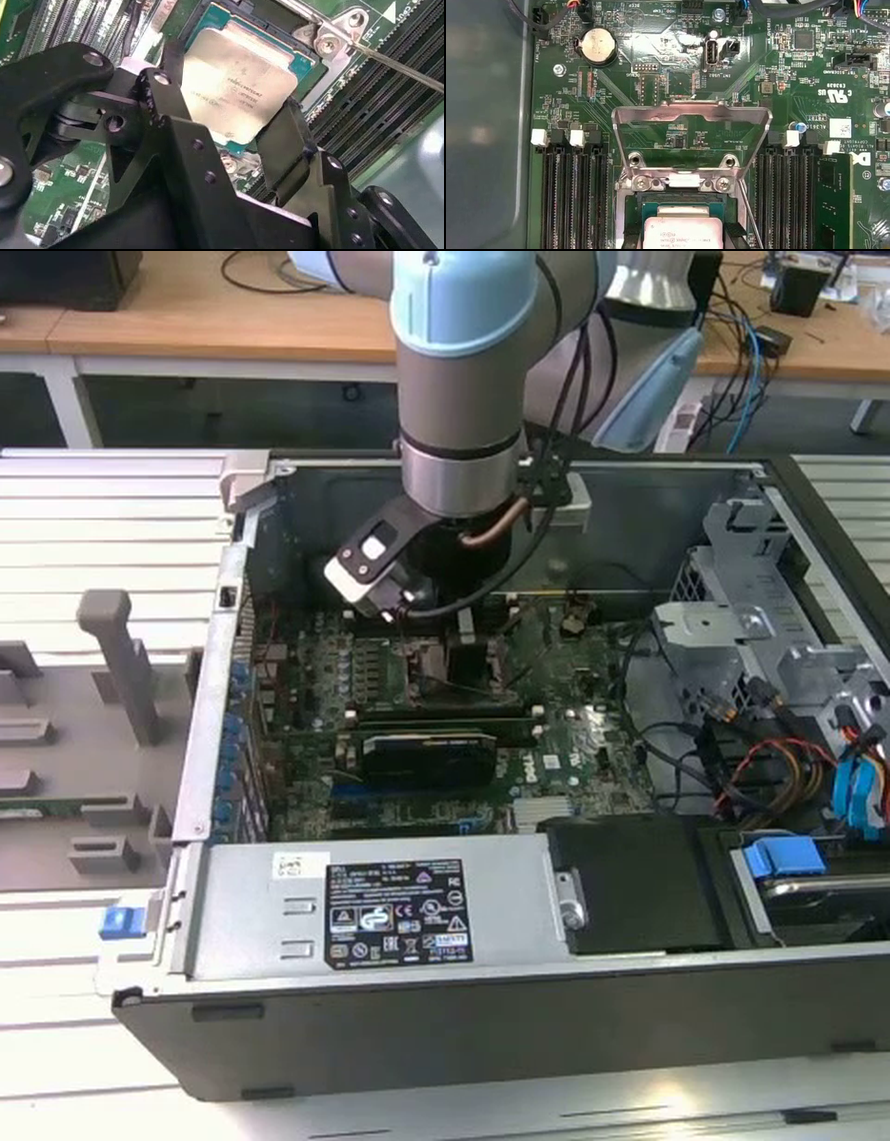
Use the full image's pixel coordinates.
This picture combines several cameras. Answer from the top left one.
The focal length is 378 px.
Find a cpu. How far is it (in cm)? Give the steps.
Pixel: (238, 85)
Endpoints: (185, 53), (279, 108)
Apparent size = √((279 - 185)² + (108 - 53)²) = 109 px
Actual size ≈ 4.2 cm
Depth = focal length × actual size / apparent size = 378 × 4.2 / 109 = 14.6 cm
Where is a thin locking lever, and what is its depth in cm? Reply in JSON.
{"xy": [435, 85], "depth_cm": 15.5}
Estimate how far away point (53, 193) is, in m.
0.197
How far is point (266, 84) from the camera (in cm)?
14.2
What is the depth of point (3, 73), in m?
0.082
